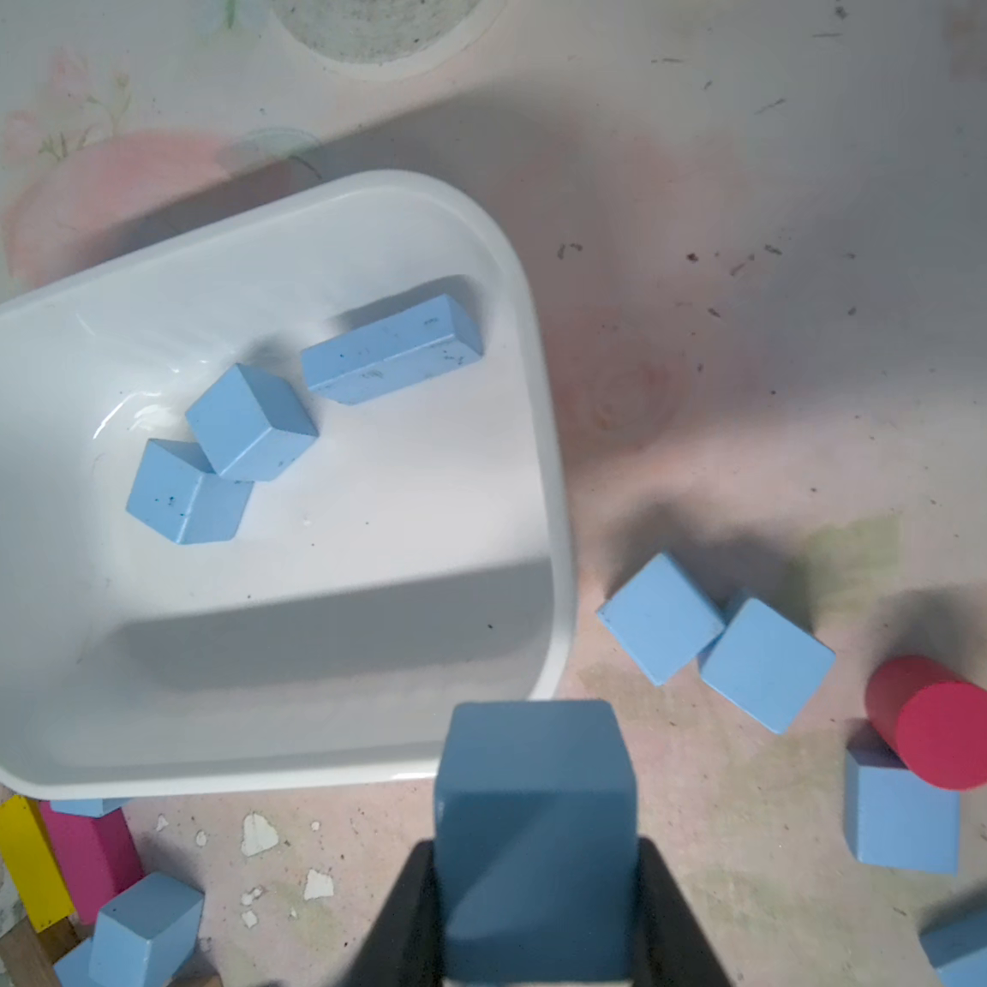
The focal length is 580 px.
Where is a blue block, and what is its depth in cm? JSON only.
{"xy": [534, 786], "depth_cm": 8.2}
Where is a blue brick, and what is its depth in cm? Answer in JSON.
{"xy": [660, 615], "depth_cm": 18.4}
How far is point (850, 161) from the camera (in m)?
0.193
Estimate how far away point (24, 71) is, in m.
0.287
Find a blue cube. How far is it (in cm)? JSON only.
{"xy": [180, 501], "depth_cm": 22.8}
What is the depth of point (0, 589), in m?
0.233
